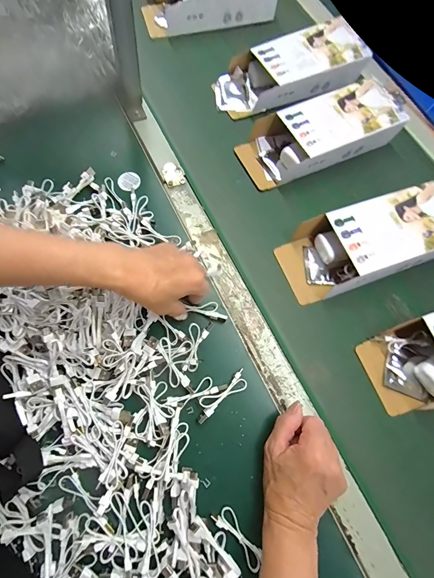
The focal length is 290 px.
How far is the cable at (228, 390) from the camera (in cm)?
35.1
